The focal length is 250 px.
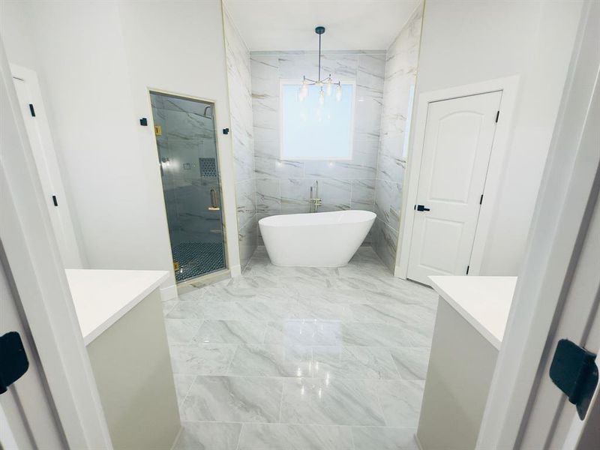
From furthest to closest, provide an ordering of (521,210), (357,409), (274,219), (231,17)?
1. (274,219)
2. (231,17)
3. (521,210)
4. (357,409)

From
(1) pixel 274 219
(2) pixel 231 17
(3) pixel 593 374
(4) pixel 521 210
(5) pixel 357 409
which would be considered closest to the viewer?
(3) pixel 593 374

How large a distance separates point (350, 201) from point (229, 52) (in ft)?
8.79

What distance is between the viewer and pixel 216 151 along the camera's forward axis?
293 centimetres

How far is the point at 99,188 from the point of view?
2.36 meters

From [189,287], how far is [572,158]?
315cm

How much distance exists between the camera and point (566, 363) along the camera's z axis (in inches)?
17.3

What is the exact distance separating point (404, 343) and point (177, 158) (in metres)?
3.60

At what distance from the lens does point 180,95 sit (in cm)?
246

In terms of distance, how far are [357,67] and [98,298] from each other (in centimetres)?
423

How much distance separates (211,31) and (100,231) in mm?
2295

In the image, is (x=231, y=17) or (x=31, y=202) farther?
(x=231, y=17)

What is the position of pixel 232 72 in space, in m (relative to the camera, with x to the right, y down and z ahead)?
(-0.80, -1.81, 3.01)

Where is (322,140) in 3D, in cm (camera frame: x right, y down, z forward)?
(36, -139, 415)

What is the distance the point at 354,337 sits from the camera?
2.20m

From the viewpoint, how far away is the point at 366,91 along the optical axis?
12.8 feet

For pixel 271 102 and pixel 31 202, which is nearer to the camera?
pixel 31 202

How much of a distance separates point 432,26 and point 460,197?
1.75 m

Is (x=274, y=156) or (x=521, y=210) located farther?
(x=274, y=156)

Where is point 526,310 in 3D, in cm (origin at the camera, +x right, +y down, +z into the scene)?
(46, 17, 52)

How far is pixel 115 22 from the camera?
202 centimetres

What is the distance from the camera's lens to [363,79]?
386 cm

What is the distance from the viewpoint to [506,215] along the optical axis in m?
2.39
